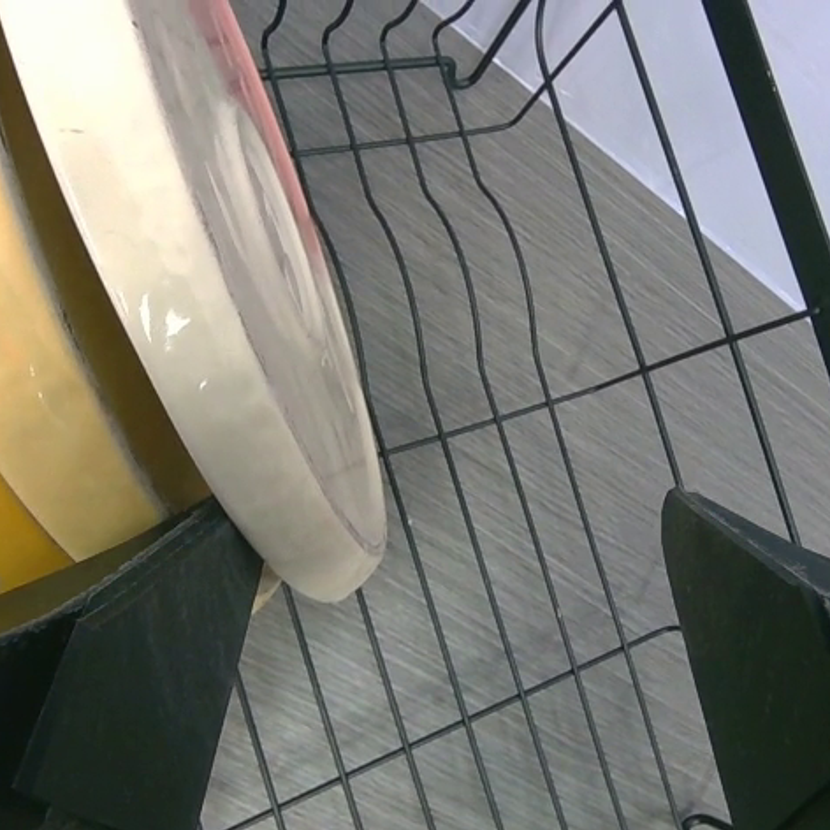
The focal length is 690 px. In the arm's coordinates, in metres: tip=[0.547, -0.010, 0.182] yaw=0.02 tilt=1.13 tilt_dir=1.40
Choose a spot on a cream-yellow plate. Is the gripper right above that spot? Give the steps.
Cream-yellow plate: pixel (13, 312)
Spot straight below the gripper: (332, 543)
Offset right in the image ≈ -0.080 m
Offset up in the image ≈ 0.023 m
Image right, in the arm's axes = (cos(yaw), sin(yaw)) = (cos(0.02), sin(0.02)) = (1.000, 0.020)
Image up, in the arm's axes = (-sin(yaw), cos(yaw)) = (-0.020, 1.000)
Move = offset right · image right + offset up · image up = -0.080 · (1.000, 0.020) + 0.023 · (-0.020, 1.000) = (-0.080, 0.021) m
Target = tip + move = (0.547, -0.010) + (-0.080, 0.021) = (0.467, 0.011) m
Distance to move = √((-0.080)² + 0.021²) = 0.083 m
Lined up (within 0.02 m)? 0.083 ≥ 0.02, so no
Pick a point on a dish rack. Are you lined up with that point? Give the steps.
Dish rack: pixel (384, 65)
Spot straight below the gripper: (332, 543)
Offset right in the image ≈ 0.014 m
Offset up in the image ≈ 0.226 m
Image right, in the arm's axes = (cos(yaw), sin(yaw)) = (cos(0.02), sin(0.02)) = (1.000, 0.020)
Image up, in the arm's axes = (-sin(yaw), cos(yaw)) = (-0.020, 1.000)
Move = offset right · image right + offset up · image up = 0.014 · (1.000, 0.020) + 0.226 · (-0.020, 1.000) = (0.009, 0.226) m
Target = tip + move = (0.547, -0.010) + (0.009, 0.226) = (0.556, 0.216) m
Distance to move = √(0.009² + 0.226²) = 0.226 m
Lined up (within 0.02 m)? 0.226 ≥ 0.02, so no
